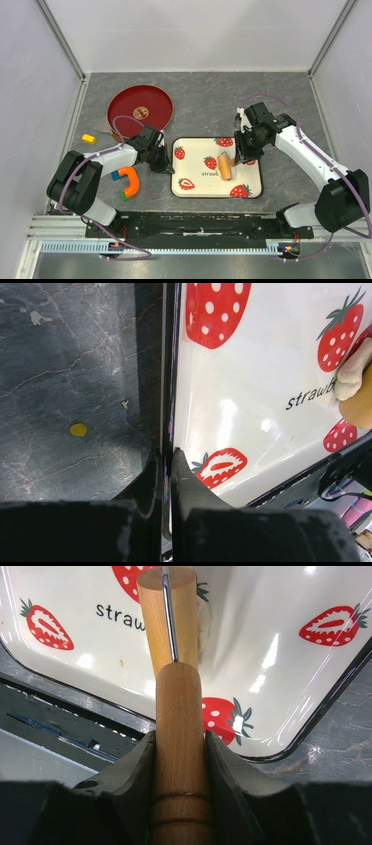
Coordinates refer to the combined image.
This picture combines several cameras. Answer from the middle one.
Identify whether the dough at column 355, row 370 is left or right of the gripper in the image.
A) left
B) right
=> B
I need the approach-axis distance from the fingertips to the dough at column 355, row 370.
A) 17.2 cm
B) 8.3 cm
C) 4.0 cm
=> B
